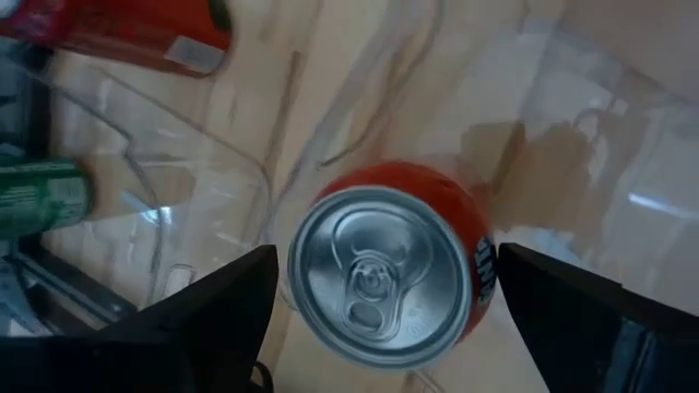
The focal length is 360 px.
### Taking horizontal pixel position as a number rising toward the right, does the red can at (411, 178) score higher than the green can at (45, 186)?
yes

### When the wrist drifts left in the image from above the red can at (411, 178), is it going away from or toward the green can at (45, 186)?
toward

### At a constant speed, which of the red can at (411, 178) or the green can at (45, 186) would the camera reach later if heading straight for it?
the green can

